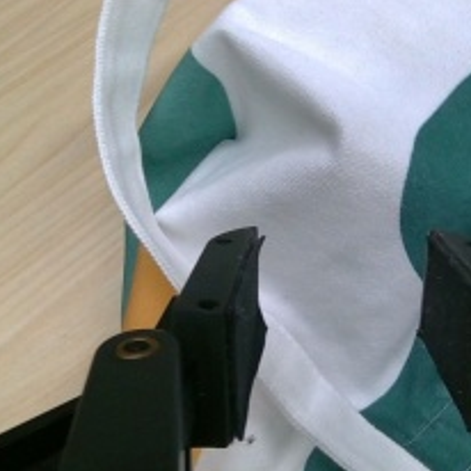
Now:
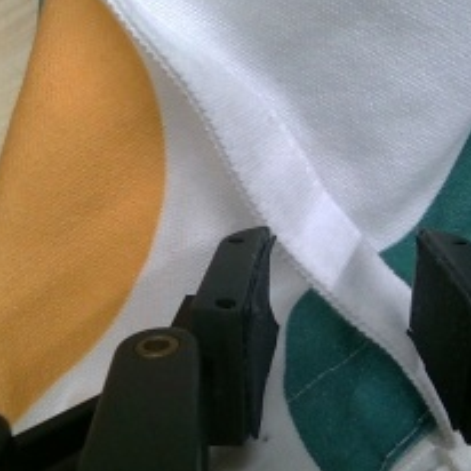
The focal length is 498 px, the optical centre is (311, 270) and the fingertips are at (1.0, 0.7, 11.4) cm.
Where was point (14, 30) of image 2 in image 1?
[106, 266]
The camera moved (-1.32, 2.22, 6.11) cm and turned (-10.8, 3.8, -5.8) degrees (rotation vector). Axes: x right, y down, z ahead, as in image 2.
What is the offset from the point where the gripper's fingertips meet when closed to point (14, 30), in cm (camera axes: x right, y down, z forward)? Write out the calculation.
Same point in image 1: (106, 266)
Lens distortion: small
With the camera's turn undone = (106, 266) rotated by (10.8, -3.8, 5.8) degrees = (67, 146)
Disparity in y = 146 - 30 = 116 px
Pixels from centre = 146 - 270 = -124 px
Depth = (focal length * move down - pixels from centre * move ahead) / disparity = (498 * 2.22 - (-124) * 6.11) / 116 = (1105.56 - (-757.64)) / 116 = 1863.2 / 116 = 16.1 cm
Right of the camera = (x - centre x) * depth / focal length = (14 - 311) * 16.1 / 498 = -9.6 cm
Down from the camera = (y - centre y) * depth / focal length = (30 - 270) * 16.1 / 498 = -7.8 cm
Offset = (right, down, depth) - fingertips = (-9.6, -7.8, 16.1) - (1.0, 0.7, 11.4) = (-10.6, -8.5, 4.7) cm
Between the fingers? no
